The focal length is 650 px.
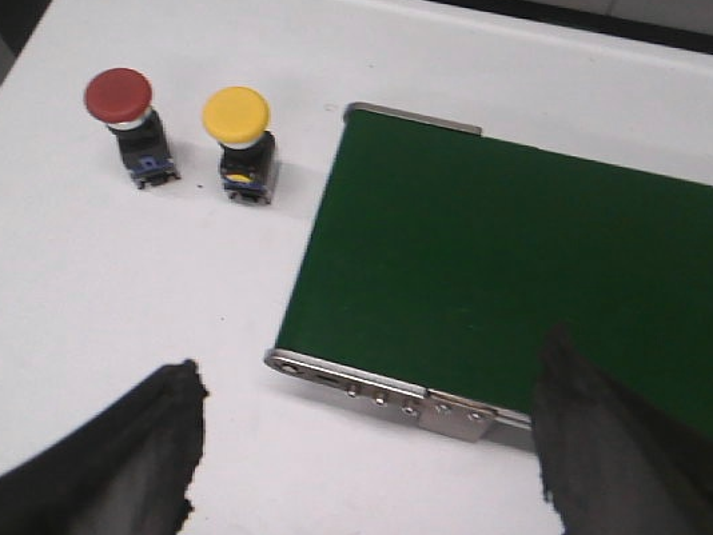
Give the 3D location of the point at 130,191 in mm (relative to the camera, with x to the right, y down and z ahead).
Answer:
(-150, -50, 437)

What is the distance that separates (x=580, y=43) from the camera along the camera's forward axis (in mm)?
489

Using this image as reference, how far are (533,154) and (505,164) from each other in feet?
0.058

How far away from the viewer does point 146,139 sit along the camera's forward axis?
40.0 cm

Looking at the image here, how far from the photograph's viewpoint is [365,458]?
0.367 m

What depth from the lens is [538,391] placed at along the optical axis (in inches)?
4.71

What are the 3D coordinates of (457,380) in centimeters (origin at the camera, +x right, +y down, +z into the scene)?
(4.8, 5.4, 31.3)

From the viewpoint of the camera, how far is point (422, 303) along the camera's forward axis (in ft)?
1.083

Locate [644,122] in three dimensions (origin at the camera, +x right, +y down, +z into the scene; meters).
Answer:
(0.203, -0.103, 0.460)

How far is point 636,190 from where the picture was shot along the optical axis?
356 millimetres

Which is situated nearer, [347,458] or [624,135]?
[347,458]

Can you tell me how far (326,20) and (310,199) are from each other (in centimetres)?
15.8

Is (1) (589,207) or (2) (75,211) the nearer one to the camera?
(1) (589,207)

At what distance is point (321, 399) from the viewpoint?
380mm

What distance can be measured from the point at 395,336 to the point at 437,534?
0.370ft

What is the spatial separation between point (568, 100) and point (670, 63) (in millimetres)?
87

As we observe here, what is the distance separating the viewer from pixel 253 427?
0.374 m

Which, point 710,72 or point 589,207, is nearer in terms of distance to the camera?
point 589,207

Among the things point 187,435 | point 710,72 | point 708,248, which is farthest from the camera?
point 710,72

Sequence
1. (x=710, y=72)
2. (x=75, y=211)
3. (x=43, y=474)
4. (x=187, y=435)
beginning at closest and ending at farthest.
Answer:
(x=43, y=474)
(x=187, y=435)
(x=75, y=211)
(x=710, y=72)

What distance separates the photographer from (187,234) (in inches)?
16.67

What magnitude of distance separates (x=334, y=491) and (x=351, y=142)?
0.635ft

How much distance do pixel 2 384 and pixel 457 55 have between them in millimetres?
372
